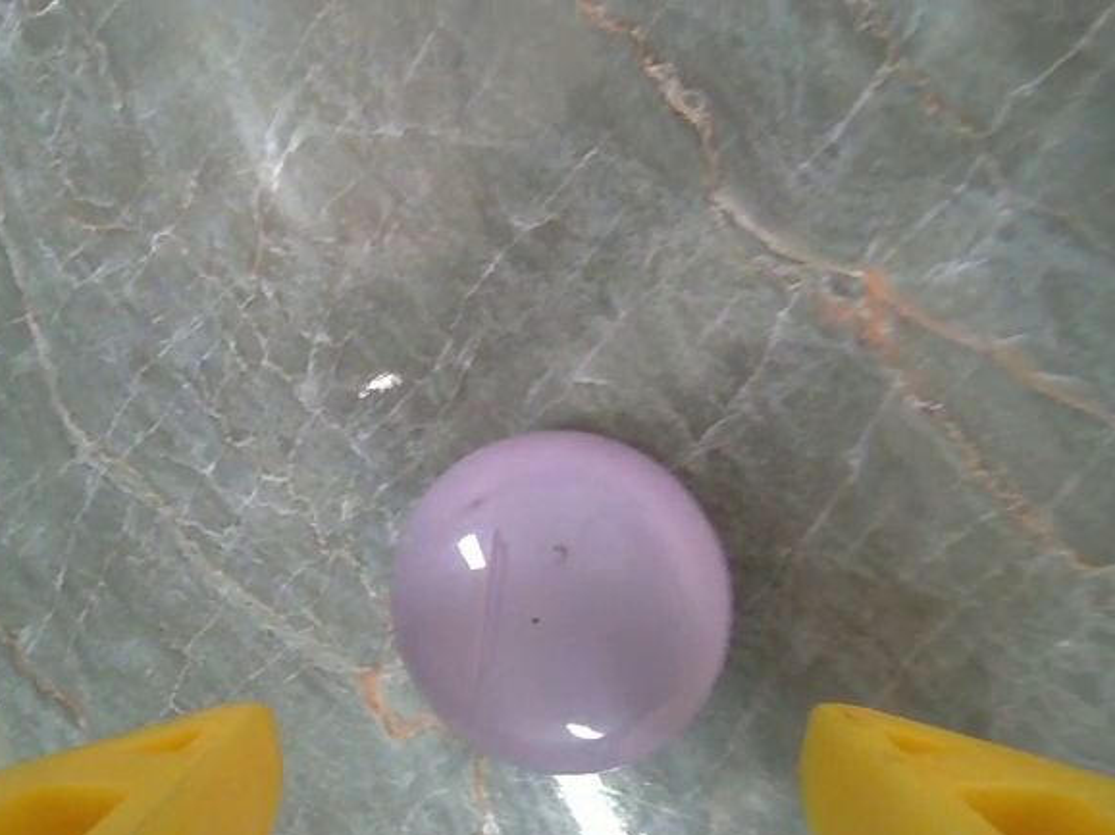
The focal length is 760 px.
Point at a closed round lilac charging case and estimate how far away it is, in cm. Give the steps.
Position in the image: (563, 603)
Opposite edges: (391, 602), (732, 602)
Size in pixels = 732 - 391 = 341 px
Physical size ≈ 5.0 cm
Distance from the camera = focal length × physical size / size in pixels = 760 × 5.0 / 341 = 11.1 cm
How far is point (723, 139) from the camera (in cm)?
11.1
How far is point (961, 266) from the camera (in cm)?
10.3
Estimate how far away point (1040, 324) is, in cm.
10.0
